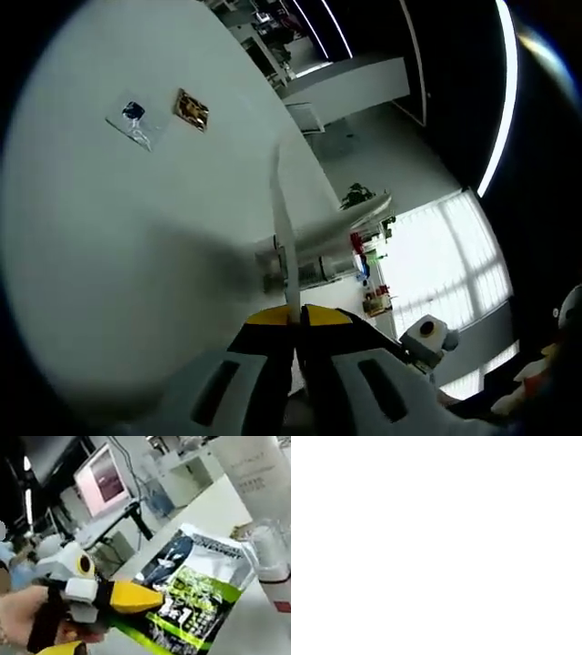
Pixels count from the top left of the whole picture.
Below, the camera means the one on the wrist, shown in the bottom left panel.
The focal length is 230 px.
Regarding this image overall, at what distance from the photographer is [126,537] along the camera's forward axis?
7.673 ft

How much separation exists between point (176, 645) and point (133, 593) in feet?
0.21

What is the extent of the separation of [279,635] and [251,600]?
2.84 inches

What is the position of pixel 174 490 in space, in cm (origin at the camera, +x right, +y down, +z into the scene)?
(44.2, -88.9, 370.1)

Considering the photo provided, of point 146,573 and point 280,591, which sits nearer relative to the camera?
point 280,591

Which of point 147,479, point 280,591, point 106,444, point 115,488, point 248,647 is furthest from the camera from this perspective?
point 147,479

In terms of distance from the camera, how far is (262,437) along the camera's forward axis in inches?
5.66

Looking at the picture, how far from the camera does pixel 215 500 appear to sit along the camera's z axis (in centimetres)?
70.7

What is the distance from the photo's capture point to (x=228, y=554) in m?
0.23

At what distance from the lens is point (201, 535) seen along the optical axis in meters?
0.26

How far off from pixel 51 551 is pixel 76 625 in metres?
0.10

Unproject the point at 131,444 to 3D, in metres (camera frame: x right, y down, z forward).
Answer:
(-0.361, -1.854, 4.145)

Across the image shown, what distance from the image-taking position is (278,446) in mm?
140

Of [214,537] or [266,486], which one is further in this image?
[214,537]

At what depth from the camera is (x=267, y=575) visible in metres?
0.15

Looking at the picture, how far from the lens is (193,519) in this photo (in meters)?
0.68

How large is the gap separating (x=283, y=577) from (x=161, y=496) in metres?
3.75
